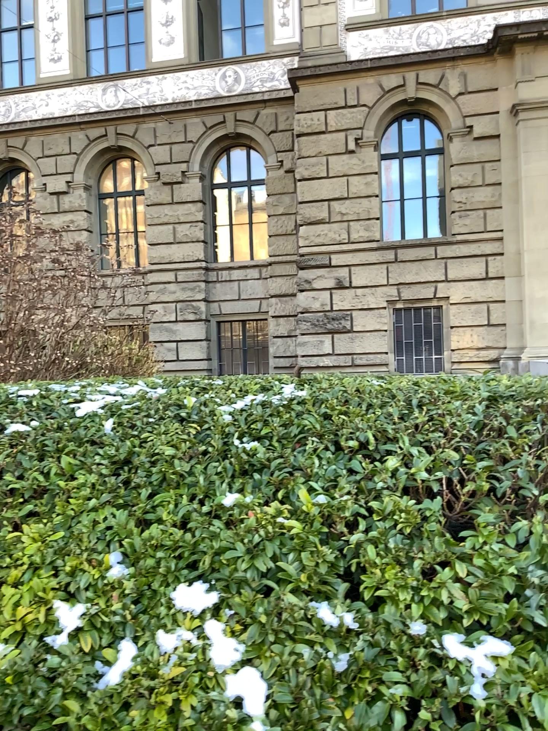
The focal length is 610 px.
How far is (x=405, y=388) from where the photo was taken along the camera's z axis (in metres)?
3.08

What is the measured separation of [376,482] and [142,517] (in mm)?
859

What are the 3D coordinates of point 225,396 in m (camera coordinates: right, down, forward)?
(-0.24, 0.20, 3.04)

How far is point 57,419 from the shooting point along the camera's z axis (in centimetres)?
282

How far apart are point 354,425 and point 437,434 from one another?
0.34m

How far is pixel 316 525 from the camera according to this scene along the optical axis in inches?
81.2

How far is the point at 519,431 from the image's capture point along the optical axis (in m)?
2.43

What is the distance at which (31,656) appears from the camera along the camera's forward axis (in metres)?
1.76

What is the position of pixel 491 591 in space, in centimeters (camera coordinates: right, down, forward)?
(63, 68, 175)

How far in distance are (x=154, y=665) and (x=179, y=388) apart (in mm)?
1709

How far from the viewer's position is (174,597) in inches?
74.1

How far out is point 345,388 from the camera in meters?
3.17

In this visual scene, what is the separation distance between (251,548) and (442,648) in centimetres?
66

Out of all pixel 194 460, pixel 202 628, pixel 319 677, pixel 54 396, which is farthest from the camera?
pixel 54 396

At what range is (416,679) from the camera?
1.57 meters

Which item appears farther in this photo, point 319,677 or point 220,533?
point 220,533

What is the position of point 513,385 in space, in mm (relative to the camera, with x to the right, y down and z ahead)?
(1149, 133, 2885)

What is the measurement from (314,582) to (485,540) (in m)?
0.56

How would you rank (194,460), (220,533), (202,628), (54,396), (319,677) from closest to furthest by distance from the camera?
(319,677) < (202,628) < (220,533) < (194,460) < (54,396)

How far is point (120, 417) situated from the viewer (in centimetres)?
280

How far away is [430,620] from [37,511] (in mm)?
1432

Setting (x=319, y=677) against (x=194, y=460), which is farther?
(x=194, y=460)
